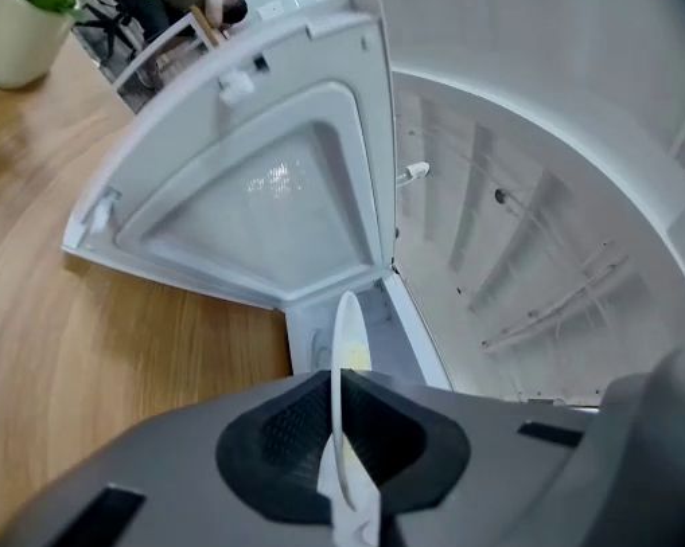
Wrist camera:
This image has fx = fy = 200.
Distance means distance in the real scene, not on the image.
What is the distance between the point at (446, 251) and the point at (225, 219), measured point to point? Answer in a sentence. The 3D distance between the point at (446, 251) and the point at (225, 219) comes to 6.386 meters.
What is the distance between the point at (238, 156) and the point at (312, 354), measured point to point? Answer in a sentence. The 3D distance between the point at (238, 156) and the point at (312, 354) comes to 0.352 meters.
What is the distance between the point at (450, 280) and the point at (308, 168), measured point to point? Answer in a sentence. The 3D distance between the point at (450, 280) and the point at (308, 168) comes to 6.585 meters.
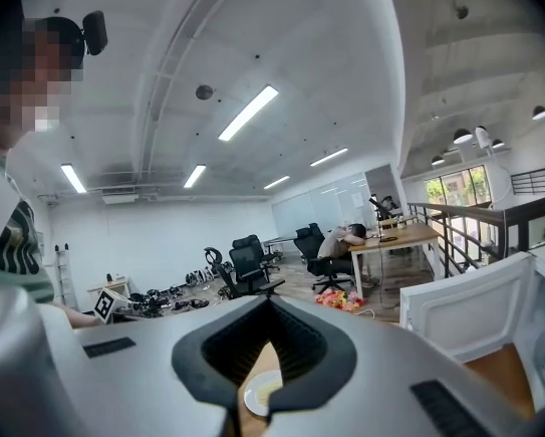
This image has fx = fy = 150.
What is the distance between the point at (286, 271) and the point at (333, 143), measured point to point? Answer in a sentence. The 3D distance between the point at (286, 271) and the point at (333, 143) comes to 4.361 meters.
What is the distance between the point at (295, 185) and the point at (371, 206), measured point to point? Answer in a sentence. The 3D distance between the point at (295, 185) and the point at (371, 206) comes to 2.859 meters.
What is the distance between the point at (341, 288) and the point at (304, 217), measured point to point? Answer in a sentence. The 3D distance between the point at (341, 288) and the point at (304, 217) comes to 3.901 meters.
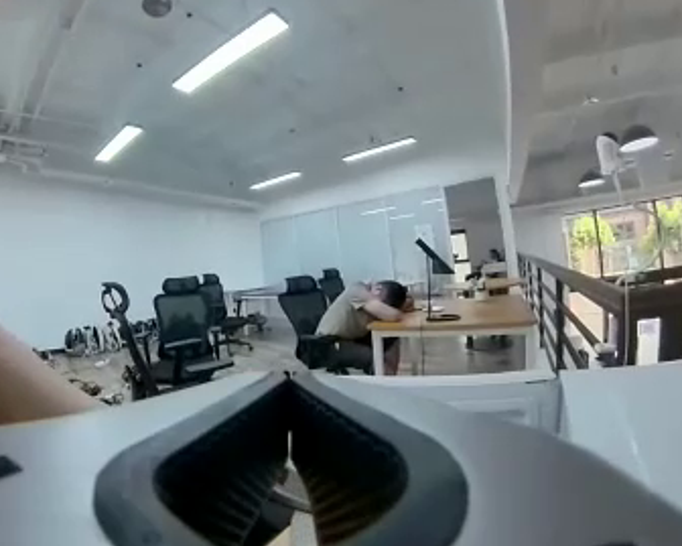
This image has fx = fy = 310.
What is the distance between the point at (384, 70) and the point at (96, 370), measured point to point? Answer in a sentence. The 3D distance between the point at (384, 70) and the point at (96, 370) comes to 5.377 meters.
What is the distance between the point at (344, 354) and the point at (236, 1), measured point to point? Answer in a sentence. The 3D distance between the point at (344, 354) and the point at (236, 1) comes to 3.142 meters.
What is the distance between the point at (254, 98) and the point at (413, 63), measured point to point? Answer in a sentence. The 3D distance between the point at (254, 98) and the point at (413, 63) comes to 2.214 meters.
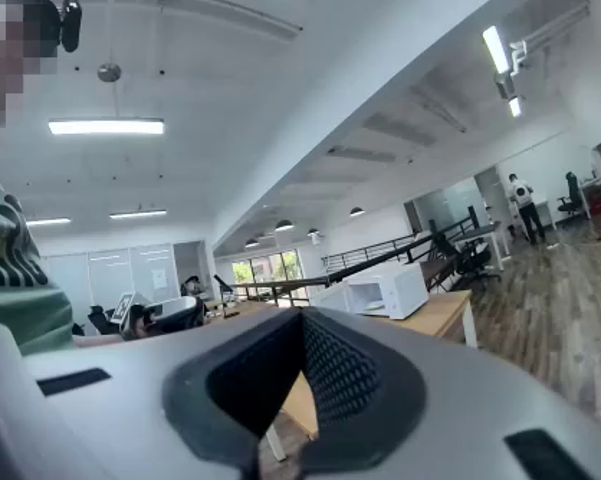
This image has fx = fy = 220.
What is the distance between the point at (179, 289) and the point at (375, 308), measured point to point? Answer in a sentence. The 3D distance between the point at (179, 289) and the point at (375, 308) comes to 5.120 meters.
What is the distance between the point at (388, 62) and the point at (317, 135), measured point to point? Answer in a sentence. The 3D distance between the point at (388, 62) and the point at (317, 135) comes to 0.840 meters.
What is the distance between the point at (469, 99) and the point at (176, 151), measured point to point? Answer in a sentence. The 3D distance between the point at (469, 99) and the point at (176, 151) comes to 6.087 meters.
